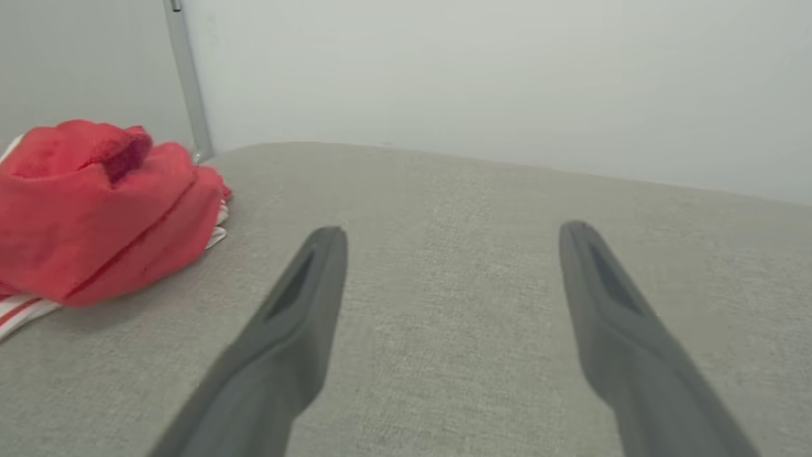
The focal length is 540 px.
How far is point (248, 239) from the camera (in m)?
0.371
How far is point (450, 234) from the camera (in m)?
0.381
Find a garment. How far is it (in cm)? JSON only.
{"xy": [74, 226], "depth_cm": 25.4}
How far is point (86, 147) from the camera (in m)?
0.270
